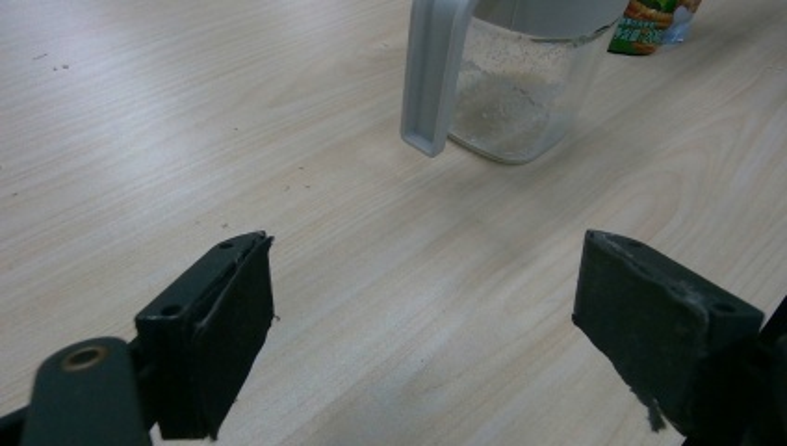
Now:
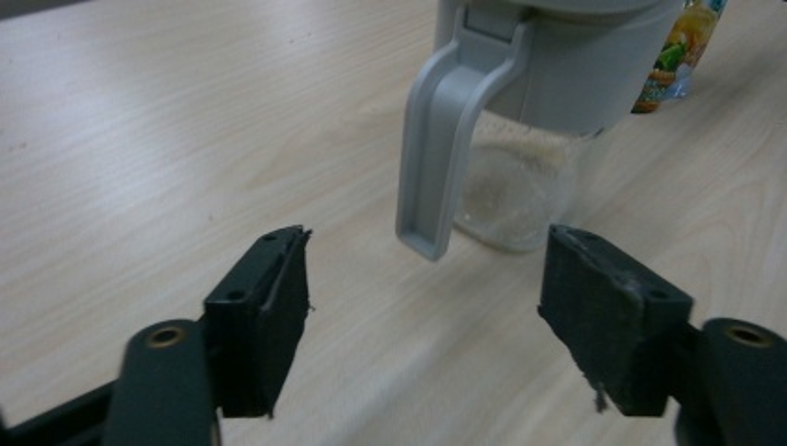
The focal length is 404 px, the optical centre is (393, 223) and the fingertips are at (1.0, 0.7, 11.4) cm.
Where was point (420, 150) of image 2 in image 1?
[424, 48]
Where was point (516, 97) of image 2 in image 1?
[508, 8]
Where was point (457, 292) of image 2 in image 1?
[453, 193]
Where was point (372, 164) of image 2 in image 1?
[382, 90]
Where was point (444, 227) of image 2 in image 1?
[441, 126]
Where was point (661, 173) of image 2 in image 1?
[649, 106]
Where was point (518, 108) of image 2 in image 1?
[509, 16]
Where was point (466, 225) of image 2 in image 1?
[464, 140]
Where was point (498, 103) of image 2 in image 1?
[491, 13]
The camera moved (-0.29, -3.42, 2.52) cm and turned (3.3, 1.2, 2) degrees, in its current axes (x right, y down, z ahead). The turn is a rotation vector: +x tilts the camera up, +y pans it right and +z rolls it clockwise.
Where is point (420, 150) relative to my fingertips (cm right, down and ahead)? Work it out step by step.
Match in image 1: (424, 48)
Lens distortion: small
With the camera's turn undone = (424, 48) rotated by (-3.3, -1.2, -2) degrees = (409, 74)
Disparity in y = 74 - 150 = -76 px
Pixels from centre = 74 - 223 = -149 px
Depth = (focal length * move down - pixels from centre * move ahead) / disparity = (404 * (-3.42) - (-149) * 2.52) / (-76) = (-1381.68 - (-375.48)) / (-76) = -1006.2 / (-76) = 13.2 cm
Right of the camera = (x - centre x) * depth / focal length = (420 - 393) * 13.2 / 404 = 0.9 cm
Down from the camera = (y - centre y) * depth / focal length = (150 - 223) * 13.2 / 404 = -2.4 cm
Offset = (right, down, depth) - fingertips = (0.9, -2.4, 13.2) - (1.0, 0.7, 11.4) = (-0.1, -3.1, 1.8) cm
Between the fingers? no
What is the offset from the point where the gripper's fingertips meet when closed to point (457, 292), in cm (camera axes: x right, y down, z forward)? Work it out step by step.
Match in image 1: (453, 193)
Lens distortion: small
With the camera's turn undone = (453, 193) rotated by (-3.3, -1.2, -2) degrees = (444, 214)
Disparity in y = 214 - 292 = -78 px
Pixels from centre = 214 - 223 = -9 px
Depth = (focal length * move down - pixels from centre * move ahead) / disparity = (404 * (-3.42) - (-9) * 2.52) / (-78) = (-1381.68 - (-22.68)) / (-78) = -1359 / (-78) = 17.4 cm
Right of the camera = (x - centre x) * depth / focal length = (457 - 393) * 17.4 / 404 = 2.8 cm
Down from the camera = (y - centre y) * depth / focal length = (292 - 223) * 17.4 / 404 = 3.0 cm
Offset = (right, down, depth) - fingertips = (2.8, 3.0, 17.4) - (1.0, 0.7, 11.4) = (1.8, 2.3, 6.0) cm
Between the fingers? no
